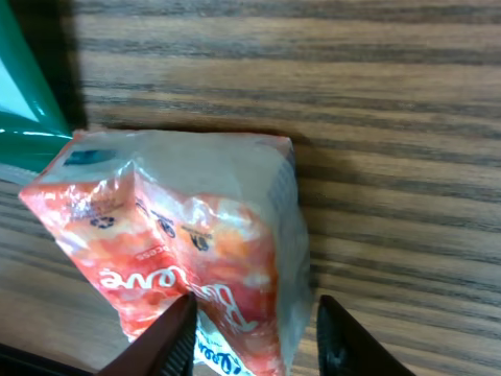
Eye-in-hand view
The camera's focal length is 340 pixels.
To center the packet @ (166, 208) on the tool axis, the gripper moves 2 centimeters left and 4 centimeters up.
